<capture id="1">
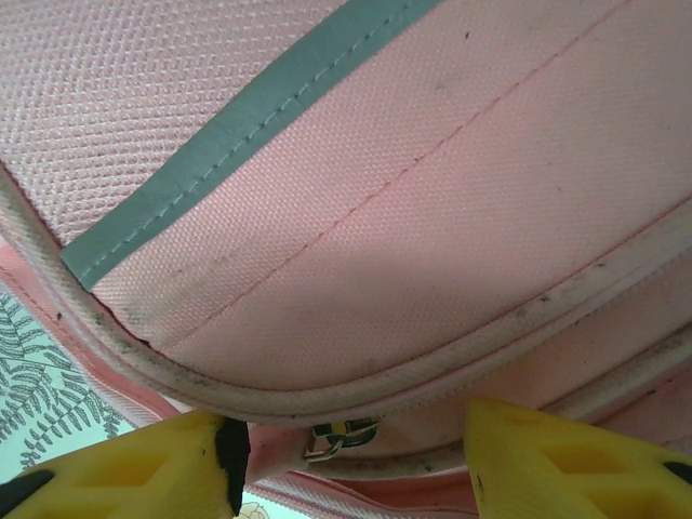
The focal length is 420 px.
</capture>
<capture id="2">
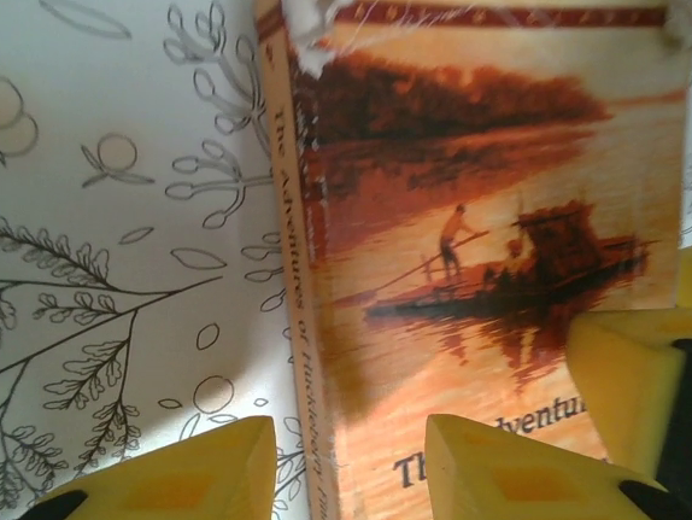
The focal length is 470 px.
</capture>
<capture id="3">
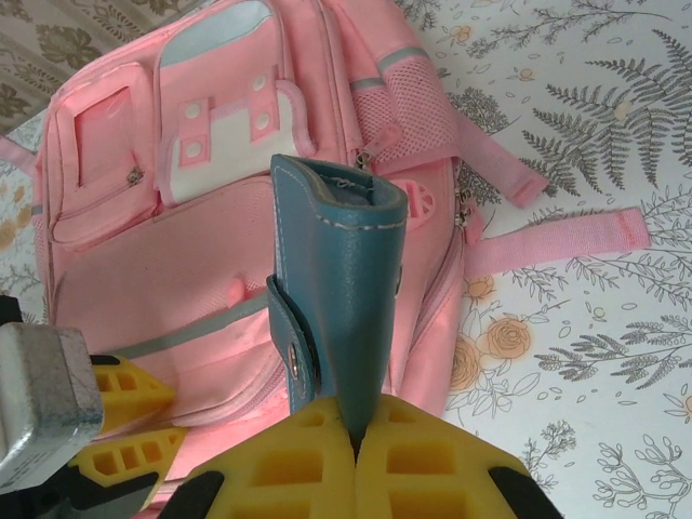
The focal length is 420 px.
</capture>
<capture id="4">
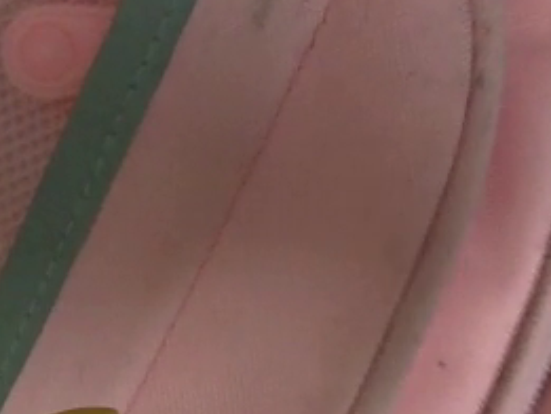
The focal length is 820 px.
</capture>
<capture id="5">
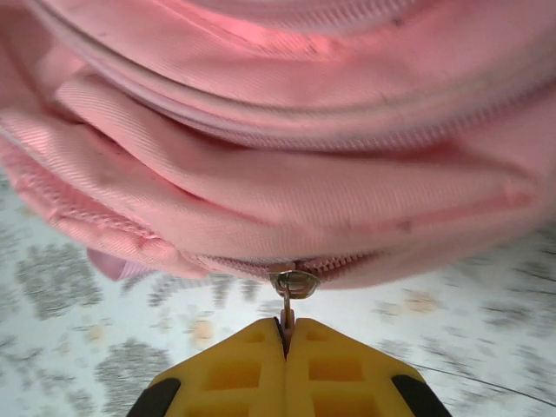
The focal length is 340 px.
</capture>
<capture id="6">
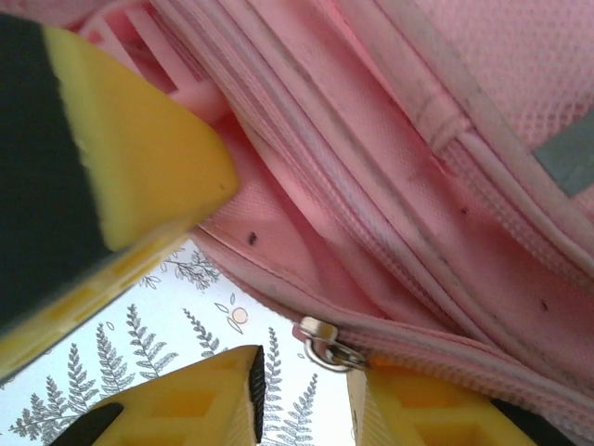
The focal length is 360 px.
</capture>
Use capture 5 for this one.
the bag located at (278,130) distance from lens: 4.2 inches
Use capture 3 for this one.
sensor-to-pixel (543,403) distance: 10.3 inches
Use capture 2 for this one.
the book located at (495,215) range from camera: 4.3 inches
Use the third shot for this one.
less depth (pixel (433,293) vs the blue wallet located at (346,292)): the blue wallet located at (346,292)
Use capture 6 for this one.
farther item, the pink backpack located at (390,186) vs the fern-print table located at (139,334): the fern-print table
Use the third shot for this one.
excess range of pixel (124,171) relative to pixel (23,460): 7.7 inches
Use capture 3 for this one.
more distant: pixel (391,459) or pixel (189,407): pixel (189,407)
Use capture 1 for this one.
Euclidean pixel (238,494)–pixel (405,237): 2.5 inches
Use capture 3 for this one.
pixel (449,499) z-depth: 2.3 inches
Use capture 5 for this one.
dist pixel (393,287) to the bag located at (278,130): 4.1 inches
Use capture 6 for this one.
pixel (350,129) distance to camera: 3.2 inches
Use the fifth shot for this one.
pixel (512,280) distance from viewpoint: 5.9 inches
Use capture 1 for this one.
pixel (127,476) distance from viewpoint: 2.8 inches
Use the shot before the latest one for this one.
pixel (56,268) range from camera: 9.0 inches
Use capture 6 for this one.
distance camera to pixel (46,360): 7.2 inches
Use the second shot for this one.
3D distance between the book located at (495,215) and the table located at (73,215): 3.5 inches
